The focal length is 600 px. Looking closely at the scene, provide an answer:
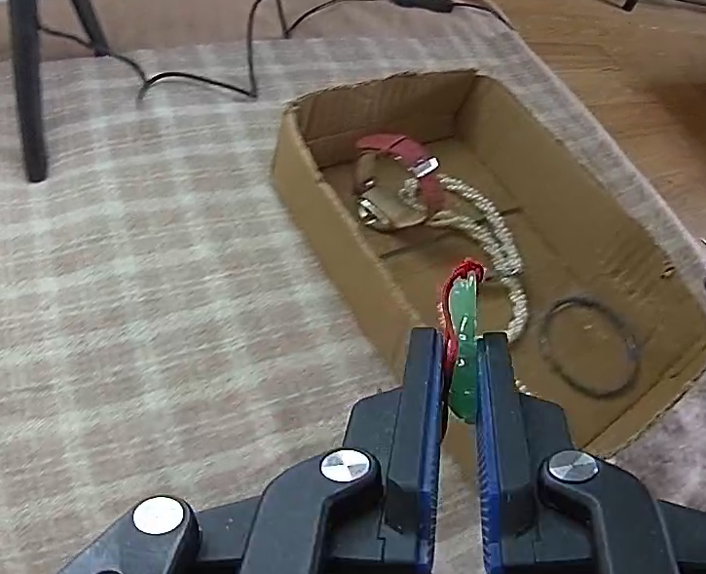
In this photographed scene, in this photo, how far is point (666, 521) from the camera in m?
0.071

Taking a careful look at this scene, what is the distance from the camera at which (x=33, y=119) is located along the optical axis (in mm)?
332

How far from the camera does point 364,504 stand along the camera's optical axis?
83mm

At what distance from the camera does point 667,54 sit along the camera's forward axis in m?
1.493

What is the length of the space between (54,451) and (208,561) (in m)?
0.226

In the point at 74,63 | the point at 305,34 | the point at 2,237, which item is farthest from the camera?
the point at 305,34

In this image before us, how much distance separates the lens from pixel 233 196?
0.373 metres

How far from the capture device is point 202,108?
1.345 ft

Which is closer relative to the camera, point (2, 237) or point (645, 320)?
point (2, 237)

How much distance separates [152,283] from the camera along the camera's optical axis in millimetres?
325

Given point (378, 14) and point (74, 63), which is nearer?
point (74, 63)

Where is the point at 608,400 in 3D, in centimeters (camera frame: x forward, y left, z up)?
(34.0, -15.2, -7.3)

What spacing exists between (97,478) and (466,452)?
18.2 centimetres

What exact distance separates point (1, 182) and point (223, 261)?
0.515ft

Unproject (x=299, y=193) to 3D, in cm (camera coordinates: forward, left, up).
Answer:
(34.6, 3.2, 5.4)

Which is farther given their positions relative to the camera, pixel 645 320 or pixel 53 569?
pixel 645 320

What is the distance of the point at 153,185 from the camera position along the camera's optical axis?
36.2 cm

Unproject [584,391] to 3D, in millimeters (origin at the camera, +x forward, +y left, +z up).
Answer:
(339, -136, -66)

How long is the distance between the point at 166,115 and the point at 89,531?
0.278m

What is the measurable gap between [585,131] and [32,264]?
0.457 metres

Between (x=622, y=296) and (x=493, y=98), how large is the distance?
0.562ft

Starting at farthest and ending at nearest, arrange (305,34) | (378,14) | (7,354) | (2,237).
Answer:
(378,14) > (305,34) > (2,237) > (7,354)

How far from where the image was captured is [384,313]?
30.5cm
